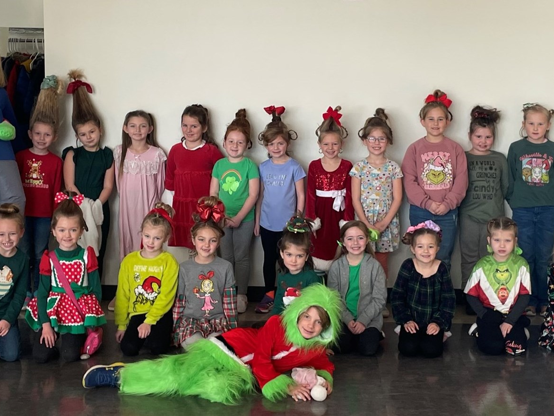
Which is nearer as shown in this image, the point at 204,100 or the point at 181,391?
the point at 181,391

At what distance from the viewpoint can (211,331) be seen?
13.4 feet

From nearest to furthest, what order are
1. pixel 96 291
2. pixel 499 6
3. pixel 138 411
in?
1. pixel 138 411
2. pixel 96 291
3. pixel 499 6

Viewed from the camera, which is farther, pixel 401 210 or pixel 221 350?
pixel 401 210

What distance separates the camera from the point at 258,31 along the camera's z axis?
5082 mm

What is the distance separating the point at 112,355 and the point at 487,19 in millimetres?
3086

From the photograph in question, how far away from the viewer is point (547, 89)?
4.95 meters

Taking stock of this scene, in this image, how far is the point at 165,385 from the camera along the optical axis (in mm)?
3529

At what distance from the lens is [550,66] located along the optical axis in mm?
4937

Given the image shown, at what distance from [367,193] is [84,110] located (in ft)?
6.28

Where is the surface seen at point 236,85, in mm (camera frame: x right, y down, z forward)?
(-267, -805, 5134)

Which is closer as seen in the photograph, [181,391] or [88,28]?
[181,391]

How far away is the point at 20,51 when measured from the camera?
5.70 metres

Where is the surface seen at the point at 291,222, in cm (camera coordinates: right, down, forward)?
(8, 8, 412)

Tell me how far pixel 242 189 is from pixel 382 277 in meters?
1.20

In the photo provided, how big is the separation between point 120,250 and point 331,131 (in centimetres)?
160

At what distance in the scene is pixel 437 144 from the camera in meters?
4.88

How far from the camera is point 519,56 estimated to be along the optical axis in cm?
495

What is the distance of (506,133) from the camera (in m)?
5.00

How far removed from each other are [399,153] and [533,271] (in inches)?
45.4

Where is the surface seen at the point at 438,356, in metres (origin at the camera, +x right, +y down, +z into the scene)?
(0.85, 0.78, 4.04)

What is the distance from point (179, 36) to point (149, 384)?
2.49m

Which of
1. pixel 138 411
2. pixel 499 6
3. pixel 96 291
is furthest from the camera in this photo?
pixel 499 6
